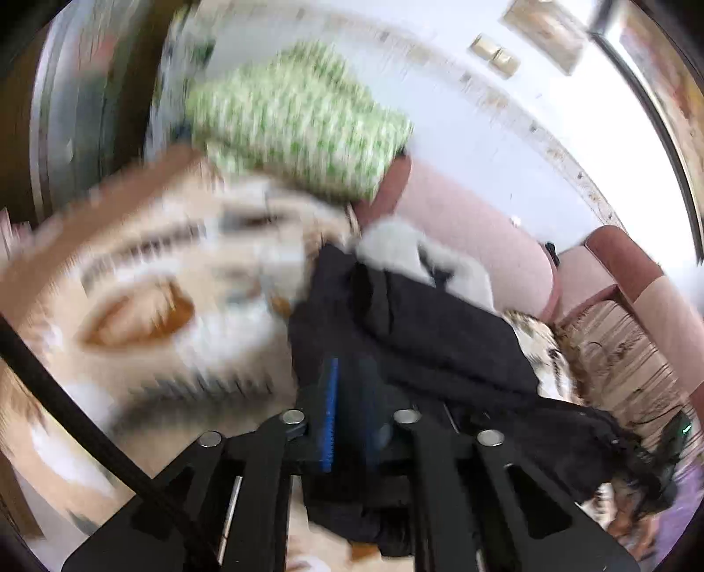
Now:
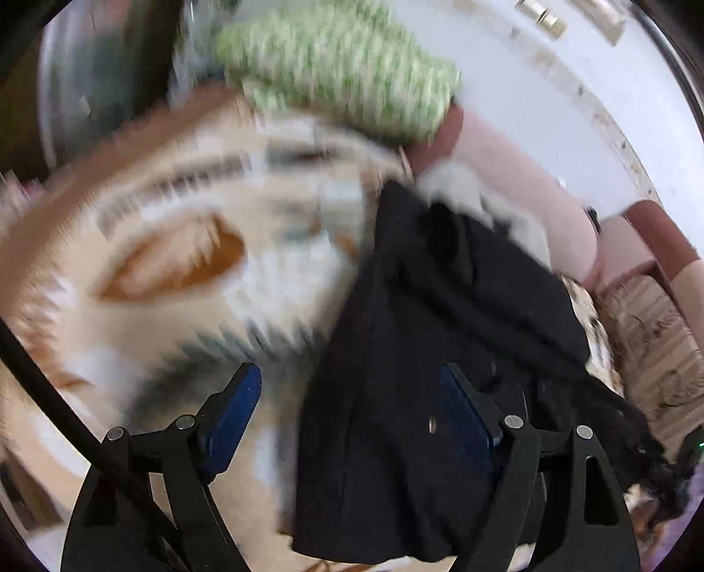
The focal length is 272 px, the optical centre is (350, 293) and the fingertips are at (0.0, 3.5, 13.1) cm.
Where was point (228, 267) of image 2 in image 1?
[179, 327]
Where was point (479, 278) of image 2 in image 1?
[395, 329]
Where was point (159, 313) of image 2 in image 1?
[130, 360]
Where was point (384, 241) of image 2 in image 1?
[308, 303]
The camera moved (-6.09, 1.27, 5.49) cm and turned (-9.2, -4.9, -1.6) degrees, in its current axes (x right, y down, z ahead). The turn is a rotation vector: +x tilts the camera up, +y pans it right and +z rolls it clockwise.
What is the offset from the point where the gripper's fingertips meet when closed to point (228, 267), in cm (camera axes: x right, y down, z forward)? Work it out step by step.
Same point in image 1: (179, 327)
Lens distortion: too large to triangulate
Estimated depth ≈ 23.0 cm
Right of the camera ≈ -11.2 cm
Down from the camera ≈ -2.4 cm
From the fingertips = (right, down, depth) − fingertips = (-11.2, -2.4, 23.0) − (0.0, 3.5, 13.1) = (-11.2, -5.9, 9.9) cm
Between the fingers? no
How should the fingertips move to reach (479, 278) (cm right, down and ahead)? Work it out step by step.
Same point in image 1: (395, 329)
Lens distortion: too large to triangulate
Estimated depth ≈ 29.4 cm
Right of the camera ≈ 15.2 cm
Down from the camera ≈ -1.8 cm
From the fingertips = (right, down, depth) − fingertips = (15.2, -1.8, 29.4) − (0.0, 3.5, 13.1) = (15.2, -5.3, 16.3) cm
Between the fingers? no
